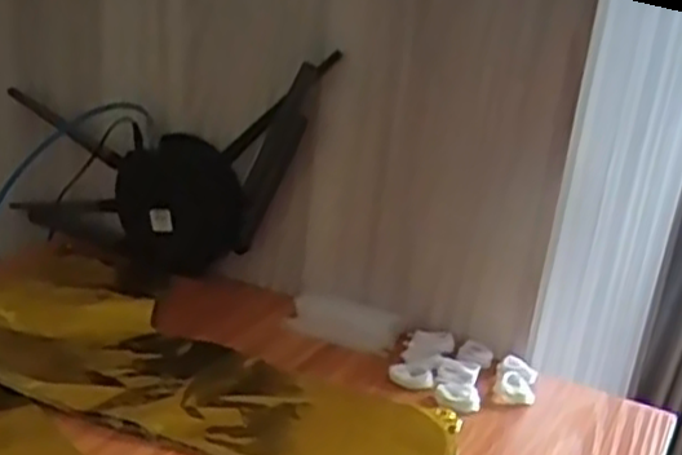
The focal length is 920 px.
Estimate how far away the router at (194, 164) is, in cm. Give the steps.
Edge pixels: (8, 94), (342, 57)
Physical size ≈ 28.5 cm
Size in pixels = √((342 - 8)² + (94 - 57)²) = 336 px
Depth = focal length × physical size / size in pixels = 920 × 28.5 / 336 = 78.0 cm
